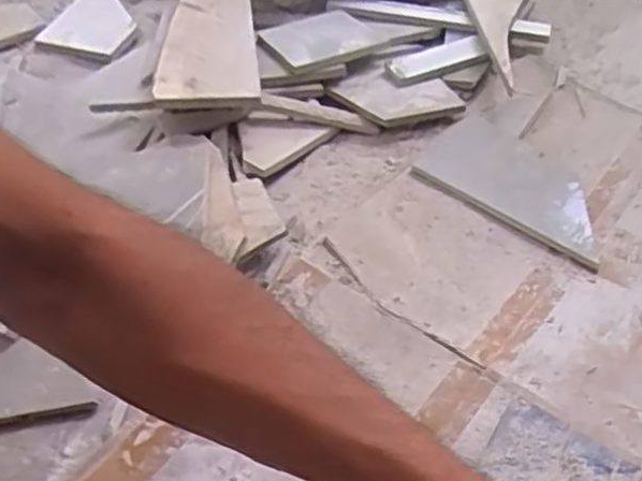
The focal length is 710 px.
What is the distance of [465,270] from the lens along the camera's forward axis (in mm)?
576

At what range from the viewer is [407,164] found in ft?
2.200

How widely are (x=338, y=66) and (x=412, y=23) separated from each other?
12.0 centimetres

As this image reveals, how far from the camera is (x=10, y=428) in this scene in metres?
0.527

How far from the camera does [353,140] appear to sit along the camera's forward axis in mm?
708

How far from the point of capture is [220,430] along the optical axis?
34.5 cm

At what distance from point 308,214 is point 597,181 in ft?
0.855

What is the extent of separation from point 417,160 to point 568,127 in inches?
5.98

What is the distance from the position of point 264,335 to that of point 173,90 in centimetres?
36.9

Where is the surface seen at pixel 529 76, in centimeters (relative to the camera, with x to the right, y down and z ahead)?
(21.7, -16.7, 73.9)

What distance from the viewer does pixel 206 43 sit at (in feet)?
2.355

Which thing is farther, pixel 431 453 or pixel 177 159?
pixel 177 159

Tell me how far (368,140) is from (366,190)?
0.248 ft

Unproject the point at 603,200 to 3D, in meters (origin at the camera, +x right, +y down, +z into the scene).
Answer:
(0.251, -0.037, 0.610)

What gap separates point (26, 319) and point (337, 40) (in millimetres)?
470

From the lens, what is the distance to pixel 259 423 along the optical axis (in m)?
0.330

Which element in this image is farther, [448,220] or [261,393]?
[448,220]

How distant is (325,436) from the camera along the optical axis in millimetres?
319

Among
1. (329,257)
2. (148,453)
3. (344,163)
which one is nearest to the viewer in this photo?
(148,453)

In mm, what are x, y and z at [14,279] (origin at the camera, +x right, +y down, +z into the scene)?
(-122, 19, 322)

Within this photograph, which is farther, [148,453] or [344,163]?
[344,163]

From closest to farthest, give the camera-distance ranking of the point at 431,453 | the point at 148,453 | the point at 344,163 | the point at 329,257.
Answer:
the point at 431,453
the point at 148,453
the point at 329,257
the point at 344,163

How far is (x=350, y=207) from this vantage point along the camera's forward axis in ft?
2.082
